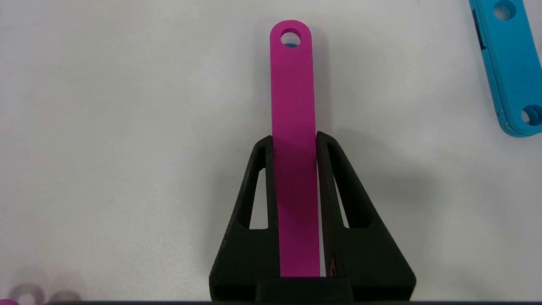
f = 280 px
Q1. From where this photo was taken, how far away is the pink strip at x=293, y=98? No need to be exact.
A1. 12 centimetres.

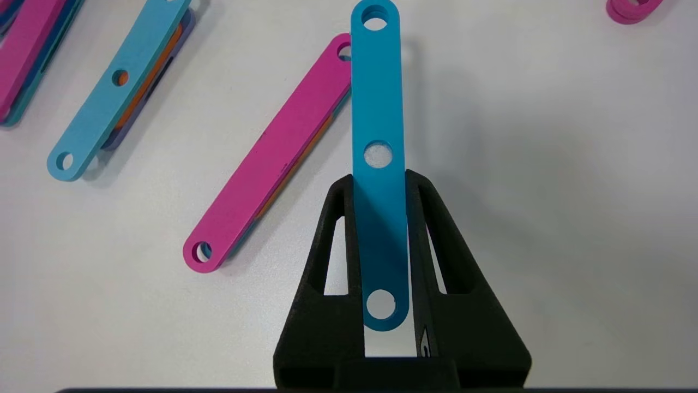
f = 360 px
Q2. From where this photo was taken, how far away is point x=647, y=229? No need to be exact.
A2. 14 centimetres.

